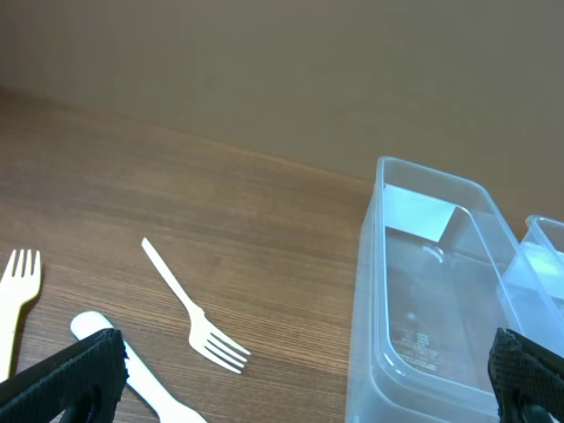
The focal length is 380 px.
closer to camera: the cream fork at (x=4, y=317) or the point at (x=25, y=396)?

The point at (x=25, y=396) is in front.

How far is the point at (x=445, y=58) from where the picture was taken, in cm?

Close to 52 centimeters.

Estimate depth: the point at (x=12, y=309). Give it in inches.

Approximately 11 inches.

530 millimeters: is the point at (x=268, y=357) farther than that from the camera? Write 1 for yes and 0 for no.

0

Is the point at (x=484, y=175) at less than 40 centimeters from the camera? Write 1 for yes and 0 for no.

0

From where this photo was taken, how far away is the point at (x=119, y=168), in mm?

About 492 millimeters.

